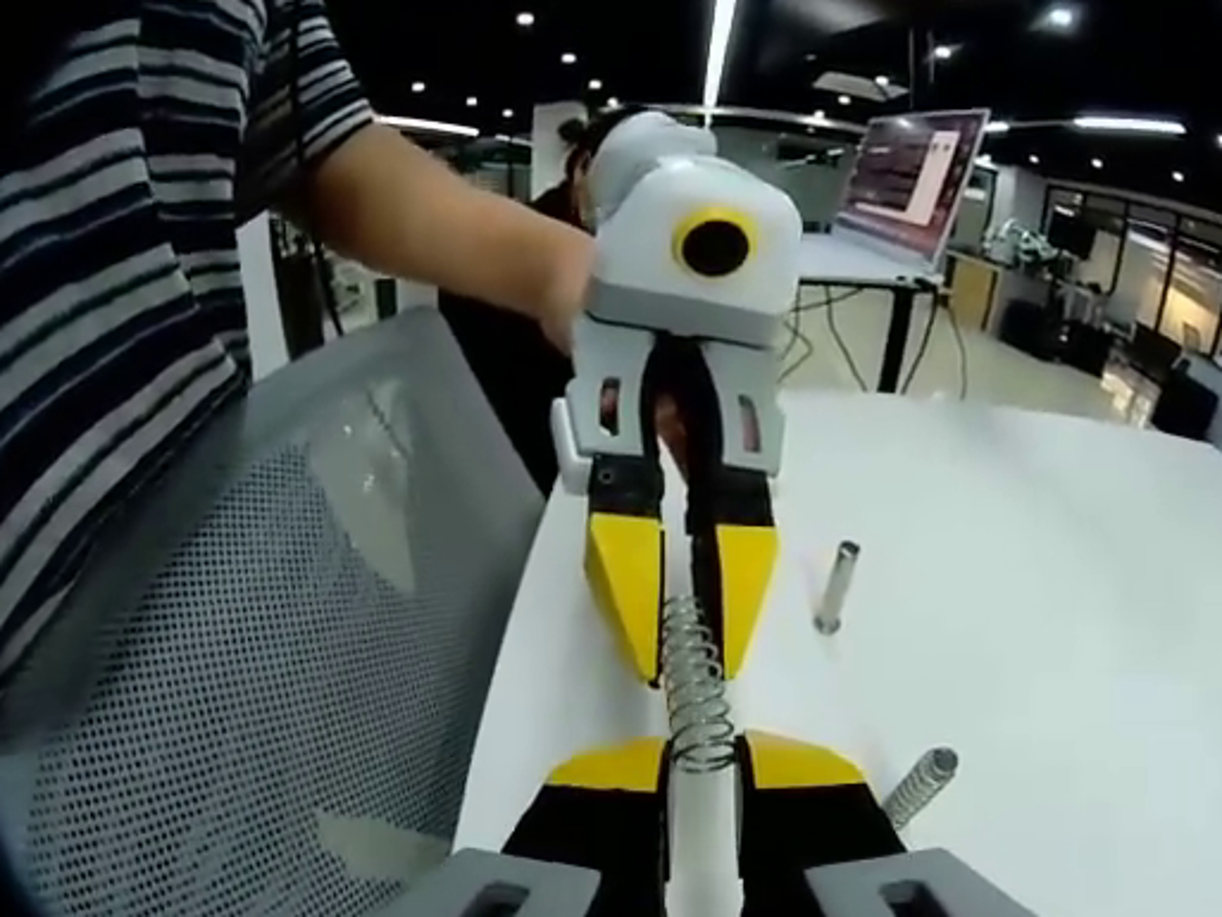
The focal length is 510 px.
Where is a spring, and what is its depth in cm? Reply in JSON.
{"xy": [701, 739], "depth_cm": 11.8}
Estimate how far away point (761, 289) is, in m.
0.167
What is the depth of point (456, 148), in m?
3.642
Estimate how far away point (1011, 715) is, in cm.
22.2
